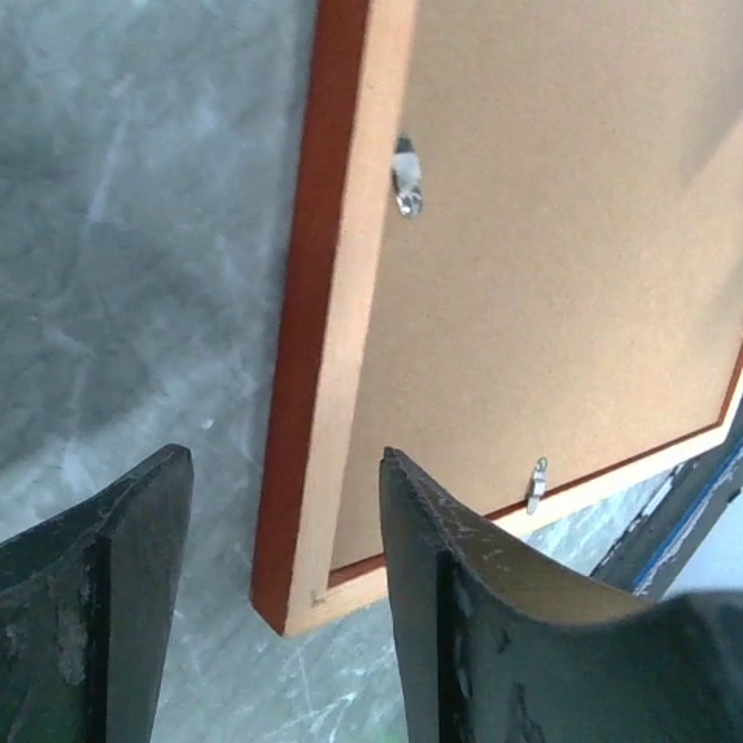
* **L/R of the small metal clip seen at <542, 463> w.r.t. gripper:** right
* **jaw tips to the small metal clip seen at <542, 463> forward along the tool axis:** 63 millimetres
